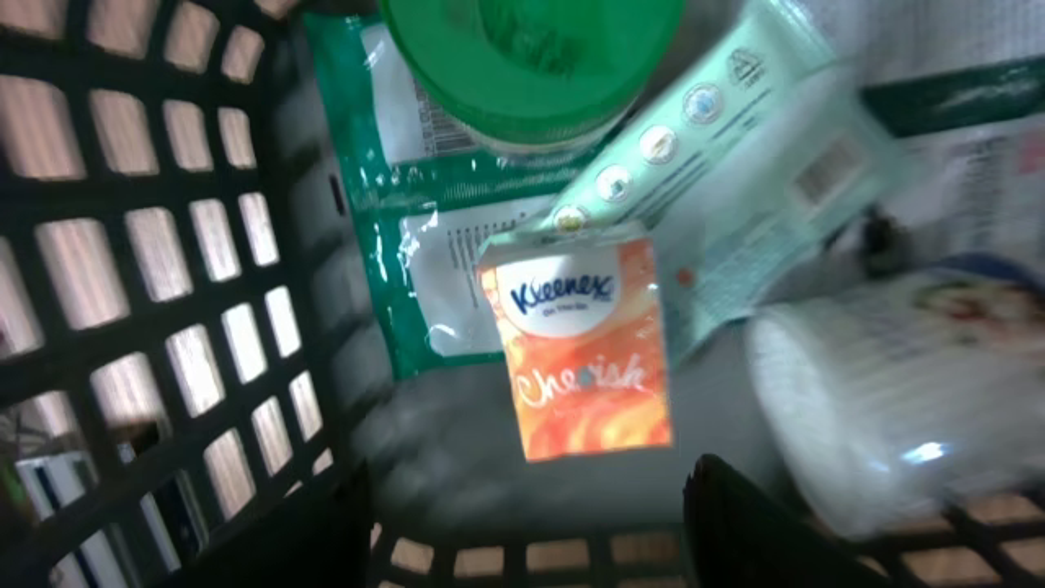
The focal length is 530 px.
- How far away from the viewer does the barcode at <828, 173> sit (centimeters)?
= 17.8
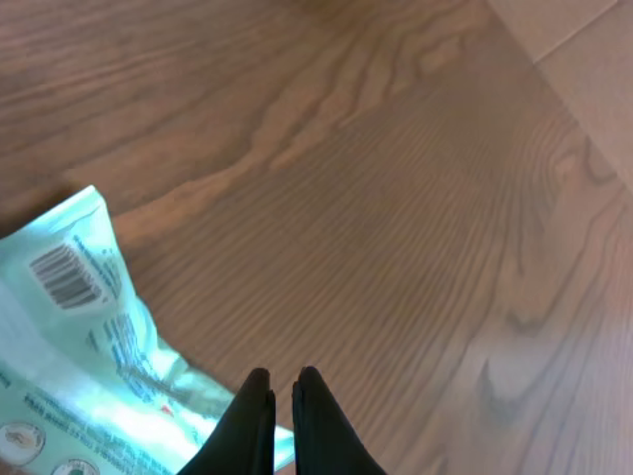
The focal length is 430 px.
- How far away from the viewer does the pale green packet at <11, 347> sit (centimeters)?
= 12.4
